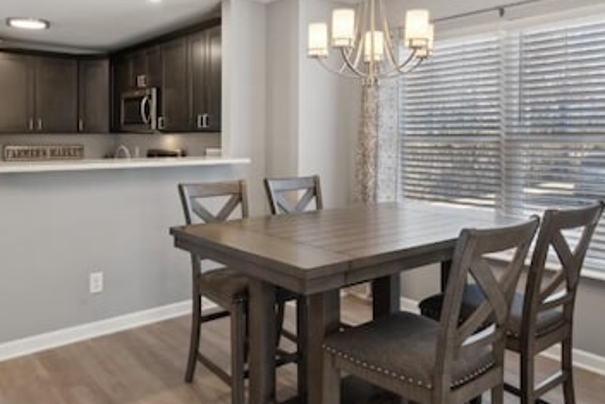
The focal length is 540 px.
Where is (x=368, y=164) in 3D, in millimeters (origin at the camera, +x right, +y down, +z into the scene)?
(500, -305, 4258)

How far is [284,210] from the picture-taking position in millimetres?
3333

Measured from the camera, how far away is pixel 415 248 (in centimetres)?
223

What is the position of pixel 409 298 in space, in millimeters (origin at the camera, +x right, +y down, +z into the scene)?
(787, 700, 4272)

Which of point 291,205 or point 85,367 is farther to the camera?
point 291,205

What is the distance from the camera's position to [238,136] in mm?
4248

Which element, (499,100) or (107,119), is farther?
(107,119)

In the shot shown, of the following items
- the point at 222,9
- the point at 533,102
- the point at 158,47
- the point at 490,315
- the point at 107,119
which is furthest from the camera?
the point at 107,119

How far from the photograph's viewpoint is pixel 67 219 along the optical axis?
11.1 ft

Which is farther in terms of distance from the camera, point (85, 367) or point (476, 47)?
point (476, 47)

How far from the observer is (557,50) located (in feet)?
10.8

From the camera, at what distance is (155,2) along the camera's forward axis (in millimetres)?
4157

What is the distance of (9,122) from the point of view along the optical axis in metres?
5.63

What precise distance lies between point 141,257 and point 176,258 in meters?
0.27

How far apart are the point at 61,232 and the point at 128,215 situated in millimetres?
462

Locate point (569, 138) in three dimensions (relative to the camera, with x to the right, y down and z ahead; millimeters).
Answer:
(1552, -387, 3305)

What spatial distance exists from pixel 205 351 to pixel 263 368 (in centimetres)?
97

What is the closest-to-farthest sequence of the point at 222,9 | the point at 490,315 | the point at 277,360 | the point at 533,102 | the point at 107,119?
the point at 490,315, the point at 277,360, the point at 533,102, the point at 222,9, the point at 107,119

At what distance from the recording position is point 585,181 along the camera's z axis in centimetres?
328

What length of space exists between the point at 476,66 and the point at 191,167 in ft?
6.95

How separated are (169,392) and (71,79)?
4.48 meters

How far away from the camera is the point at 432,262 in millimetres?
2351

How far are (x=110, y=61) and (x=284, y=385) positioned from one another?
15.5ft
